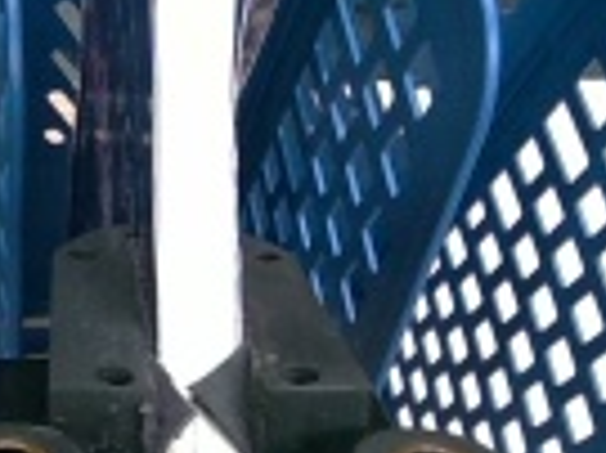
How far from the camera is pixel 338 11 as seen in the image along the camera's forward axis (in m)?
0.245

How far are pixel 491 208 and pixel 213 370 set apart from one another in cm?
27.1

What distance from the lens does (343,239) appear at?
0.251 metres

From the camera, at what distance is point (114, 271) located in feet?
0.336

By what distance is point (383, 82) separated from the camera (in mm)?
233

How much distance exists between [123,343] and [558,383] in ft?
0.821

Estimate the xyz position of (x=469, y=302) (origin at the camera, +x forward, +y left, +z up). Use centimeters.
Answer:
(36.9, -5.7, -2.8)

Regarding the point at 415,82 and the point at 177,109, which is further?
the point at 415,82

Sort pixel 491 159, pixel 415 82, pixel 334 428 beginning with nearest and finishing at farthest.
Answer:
pixel 334 428
pixel 415 82
pixel 491 159

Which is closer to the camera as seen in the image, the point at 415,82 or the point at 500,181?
the point at 415,82

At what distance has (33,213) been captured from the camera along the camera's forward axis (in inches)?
13.49

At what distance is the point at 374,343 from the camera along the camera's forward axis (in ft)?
0.751

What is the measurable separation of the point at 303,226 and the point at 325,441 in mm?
195

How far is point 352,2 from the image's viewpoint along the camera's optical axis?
240 millimetres

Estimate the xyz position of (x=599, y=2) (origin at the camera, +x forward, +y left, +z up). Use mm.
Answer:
(288, -77, 60)

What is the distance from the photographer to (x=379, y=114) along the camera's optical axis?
0.230 metres

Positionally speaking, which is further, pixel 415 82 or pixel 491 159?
pixel 491 159

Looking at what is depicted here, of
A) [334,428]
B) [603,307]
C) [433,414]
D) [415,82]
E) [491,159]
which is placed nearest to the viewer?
[334,428]

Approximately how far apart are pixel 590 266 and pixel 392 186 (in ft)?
0.332

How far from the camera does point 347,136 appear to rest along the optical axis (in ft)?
0.793

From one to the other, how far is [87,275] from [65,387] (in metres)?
0.023

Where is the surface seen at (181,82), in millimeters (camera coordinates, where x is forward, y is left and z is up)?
(94, 12, 14)
